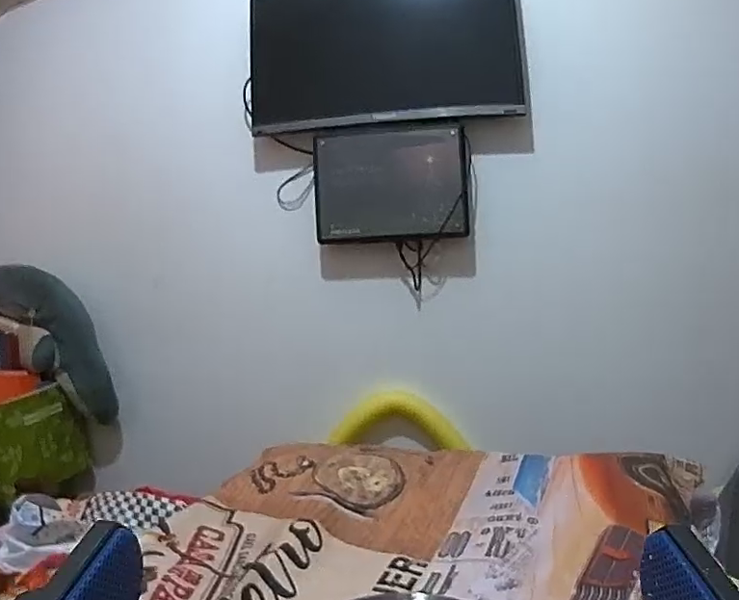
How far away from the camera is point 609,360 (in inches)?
58.96

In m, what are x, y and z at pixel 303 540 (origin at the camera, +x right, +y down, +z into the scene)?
(-0.079, 0.282, 0.660)

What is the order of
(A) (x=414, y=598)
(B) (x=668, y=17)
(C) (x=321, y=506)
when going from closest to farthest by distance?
(A) (x=414, y=598), (C) (x=321, y=506), (B) (x=668, y=17)

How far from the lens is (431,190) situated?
4.842ft

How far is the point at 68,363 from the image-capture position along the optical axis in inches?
64.64

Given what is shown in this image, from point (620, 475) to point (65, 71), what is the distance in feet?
6.527

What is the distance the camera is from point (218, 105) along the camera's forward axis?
1647 mm

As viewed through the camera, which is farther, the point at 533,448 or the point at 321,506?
the point at 533,448

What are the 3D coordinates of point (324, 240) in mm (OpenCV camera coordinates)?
(-117, -155, 1541)

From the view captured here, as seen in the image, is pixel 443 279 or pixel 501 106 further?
pixel 443 279

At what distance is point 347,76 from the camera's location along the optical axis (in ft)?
4.915

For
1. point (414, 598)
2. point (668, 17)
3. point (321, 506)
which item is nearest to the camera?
point (414, 598)

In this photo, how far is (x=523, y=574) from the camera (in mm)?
575

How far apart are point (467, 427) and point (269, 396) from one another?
0.568 metres

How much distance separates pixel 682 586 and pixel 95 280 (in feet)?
6.258

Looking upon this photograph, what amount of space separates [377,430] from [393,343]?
0.244 m

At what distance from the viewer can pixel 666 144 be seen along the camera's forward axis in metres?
1.424

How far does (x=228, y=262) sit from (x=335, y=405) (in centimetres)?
50.8

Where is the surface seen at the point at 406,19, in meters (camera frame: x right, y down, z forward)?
(0.091, -0.747, 1.459)

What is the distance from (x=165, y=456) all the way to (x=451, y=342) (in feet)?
3.138

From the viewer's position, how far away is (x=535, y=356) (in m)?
1.536

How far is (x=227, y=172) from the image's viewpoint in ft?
5.430

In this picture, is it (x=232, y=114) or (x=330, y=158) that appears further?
(x=232, y=114)
